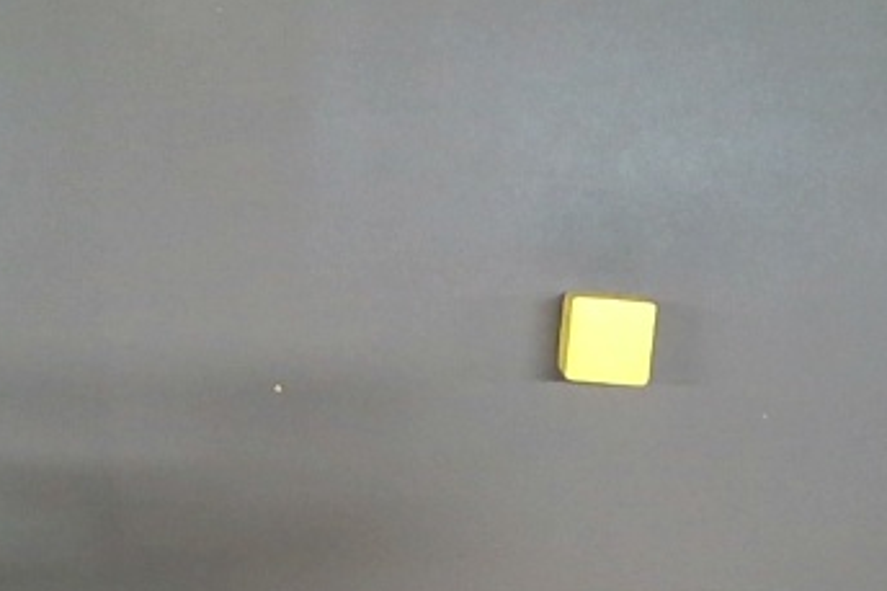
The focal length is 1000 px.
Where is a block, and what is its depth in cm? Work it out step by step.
Location: (604, 339)
Edges: (558, 336), (653, 344)
Apparent size = sqrt((653 - 558)^2 + (344 - 336)^2) = 95 px
Real size ≈ 5.6 cm
Distance from the camera = focal length * real size / apparent size = 1000 * 5.6 / 95 = 58.9 cm
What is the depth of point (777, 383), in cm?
64.0
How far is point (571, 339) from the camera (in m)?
0.59
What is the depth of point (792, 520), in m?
0.66
